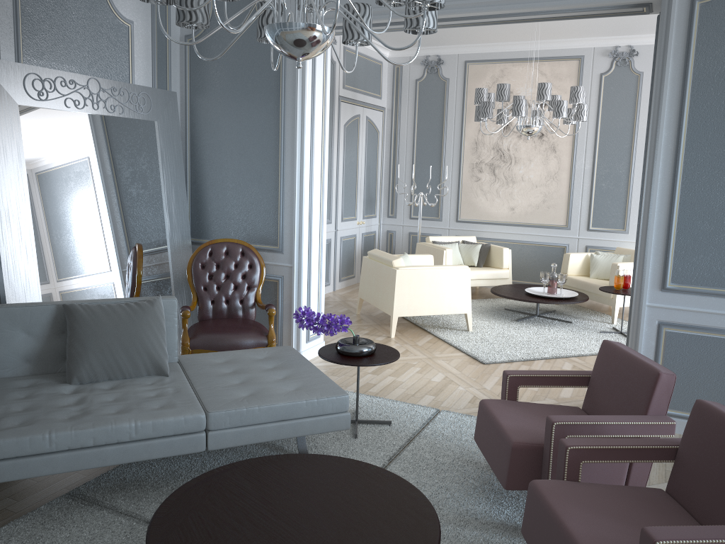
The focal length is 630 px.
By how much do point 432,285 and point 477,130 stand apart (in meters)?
2.82

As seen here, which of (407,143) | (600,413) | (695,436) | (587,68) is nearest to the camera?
(695,436)

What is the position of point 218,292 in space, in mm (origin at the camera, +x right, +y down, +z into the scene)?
(-928, 205, 4042)

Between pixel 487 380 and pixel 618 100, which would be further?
pixel 618 100

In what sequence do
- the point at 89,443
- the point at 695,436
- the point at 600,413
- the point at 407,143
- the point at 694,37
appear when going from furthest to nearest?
1. the point at 407,143
2. the point at 694,37
3. the point at 600,413
4. the point at 89,443
5. the point at 695,436

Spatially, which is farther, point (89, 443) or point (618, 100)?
point (618, 100)

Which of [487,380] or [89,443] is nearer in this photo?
[89,443]

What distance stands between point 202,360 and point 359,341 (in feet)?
2.52

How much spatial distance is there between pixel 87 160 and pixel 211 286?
1049mm

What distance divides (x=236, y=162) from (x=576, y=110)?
298 cm

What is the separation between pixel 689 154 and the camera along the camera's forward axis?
3.10m

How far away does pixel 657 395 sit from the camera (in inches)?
88.3

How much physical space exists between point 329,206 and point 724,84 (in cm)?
413

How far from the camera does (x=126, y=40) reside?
3918mm

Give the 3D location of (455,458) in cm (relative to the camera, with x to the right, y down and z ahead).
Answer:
(43, 90, 288)

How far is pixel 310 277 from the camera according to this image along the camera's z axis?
4.23 metres

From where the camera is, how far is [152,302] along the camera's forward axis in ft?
9.38

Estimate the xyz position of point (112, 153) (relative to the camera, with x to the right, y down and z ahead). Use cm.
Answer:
(-151, -65, 380)

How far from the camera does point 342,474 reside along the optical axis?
2.21 meters

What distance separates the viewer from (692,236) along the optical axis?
3137 mm

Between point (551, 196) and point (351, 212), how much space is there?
2.21m

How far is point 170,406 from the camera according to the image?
8.01ft

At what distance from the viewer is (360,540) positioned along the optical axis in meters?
1.82
